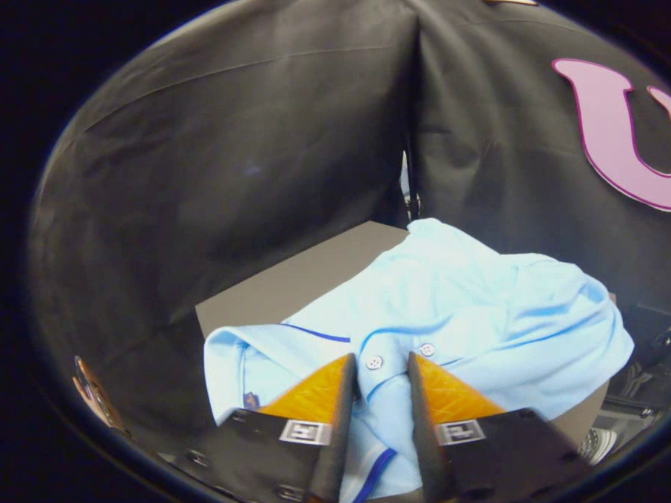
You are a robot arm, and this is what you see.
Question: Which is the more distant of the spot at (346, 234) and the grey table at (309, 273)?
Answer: the spot at (346, 234)

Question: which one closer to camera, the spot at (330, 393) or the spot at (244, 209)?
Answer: the spot at (330, 393)

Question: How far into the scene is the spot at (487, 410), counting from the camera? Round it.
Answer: 6 cm

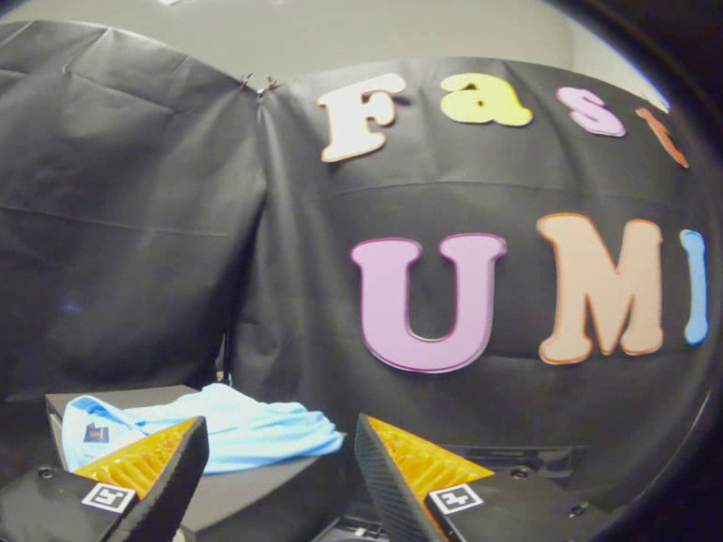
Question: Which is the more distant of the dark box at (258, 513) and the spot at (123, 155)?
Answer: the spot at (123, 155)

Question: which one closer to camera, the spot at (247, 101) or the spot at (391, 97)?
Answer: the spot at (391, 97)

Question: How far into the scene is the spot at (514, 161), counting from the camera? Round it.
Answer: 56 cm

